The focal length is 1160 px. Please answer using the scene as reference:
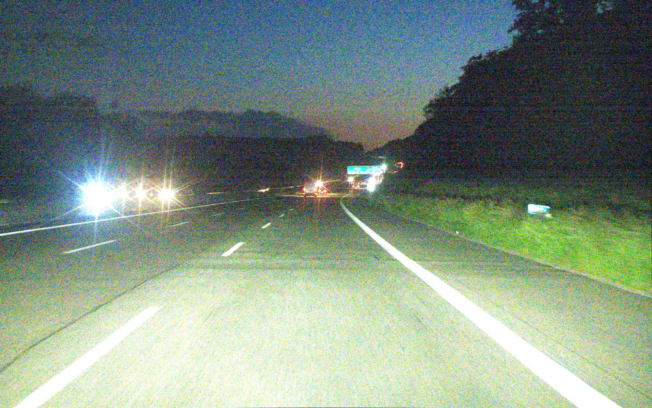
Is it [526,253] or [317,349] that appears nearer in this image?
[317,349]

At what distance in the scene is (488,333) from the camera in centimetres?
1254

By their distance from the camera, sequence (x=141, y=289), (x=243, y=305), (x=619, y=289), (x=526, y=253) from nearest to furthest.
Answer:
(x=243, y=305)
(x=141, y=289)
(x=619, y=289)
(x=526, y=253)

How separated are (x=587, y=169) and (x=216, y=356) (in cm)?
3355

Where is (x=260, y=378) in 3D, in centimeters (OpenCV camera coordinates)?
(-51, 142, 933)

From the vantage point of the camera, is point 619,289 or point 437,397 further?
point 619,289

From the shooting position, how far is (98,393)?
8.58 m

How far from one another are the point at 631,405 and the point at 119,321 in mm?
6540

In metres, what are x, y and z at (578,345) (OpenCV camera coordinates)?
(2.56, 1.45, 11.70)

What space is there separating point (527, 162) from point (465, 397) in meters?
46.7

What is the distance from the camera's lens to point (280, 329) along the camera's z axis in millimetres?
12622

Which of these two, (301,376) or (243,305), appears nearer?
(301,376)

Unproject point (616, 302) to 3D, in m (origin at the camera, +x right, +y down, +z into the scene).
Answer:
(4.10, 1.43, 16.34)

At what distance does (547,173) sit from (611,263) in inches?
993

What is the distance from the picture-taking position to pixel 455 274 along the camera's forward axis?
68.6 ft

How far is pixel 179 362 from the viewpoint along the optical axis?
10162 mm

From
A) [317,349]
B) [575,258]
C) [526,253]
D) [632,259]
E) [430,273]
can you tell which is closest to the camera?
[317,349]

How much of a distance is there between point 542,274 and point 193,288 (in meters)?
7.14

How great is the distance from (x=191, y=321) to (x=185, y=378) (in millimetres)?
3946

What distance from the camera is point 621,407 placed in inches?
331

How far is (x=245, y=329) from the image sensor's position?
12506mm

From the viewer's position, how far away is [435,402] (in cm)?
842

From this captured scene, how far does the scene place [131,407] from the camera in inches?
320
